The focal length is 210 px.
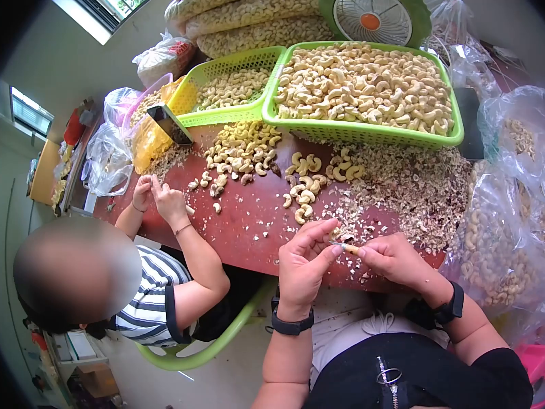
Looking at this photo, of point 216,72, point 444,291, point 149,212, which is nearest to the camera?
point 444,291

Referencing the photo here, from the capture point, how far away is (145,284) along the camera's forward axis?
333mm

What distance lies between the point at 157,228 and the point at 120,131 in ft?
1.74

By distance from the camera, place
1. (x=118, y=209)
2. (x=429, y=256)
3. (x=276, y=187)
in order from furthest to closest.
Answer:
(x=118, y=209) → (x=276, y=187) → (x=429, y=256)

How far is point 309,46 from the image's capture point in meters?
0.38

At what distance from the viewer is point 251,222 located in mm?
396

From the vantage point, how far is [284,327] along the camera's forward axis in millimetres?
252

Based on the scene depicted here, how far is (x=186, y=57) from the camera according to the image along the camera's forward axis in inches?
26.23

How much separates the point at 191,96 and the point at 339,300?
2.292 ft

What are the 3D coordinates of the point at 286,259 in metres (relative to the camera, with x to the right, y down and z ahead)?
(0.017, 0.068, 0.255)

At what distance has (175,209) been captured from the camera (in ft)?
1.22

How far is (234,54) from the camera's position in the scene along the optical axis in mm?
487

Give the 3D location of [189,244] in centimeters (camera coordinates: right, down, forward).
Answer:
(-15.9, 7.4, 37.1)

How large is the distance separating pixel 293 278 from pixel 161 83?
2.762 ft

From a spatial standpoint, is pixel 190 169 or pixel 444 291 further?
pixel 190 169

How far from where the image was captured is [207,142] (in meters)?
0.51

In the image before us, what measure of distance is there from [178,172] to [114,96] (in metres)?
0.69

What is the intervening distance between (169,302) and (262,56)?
61.0 cm

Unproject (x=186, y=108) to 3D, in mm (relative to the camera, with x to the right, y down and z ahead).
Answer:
(-268, -295, 557)

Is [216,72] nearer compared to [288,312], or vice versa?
[288,312]

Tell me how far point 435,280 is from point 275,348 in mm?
257

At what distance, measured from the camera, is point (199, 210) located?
45.0 cm

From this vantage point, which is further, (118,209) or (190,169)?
(118,209)
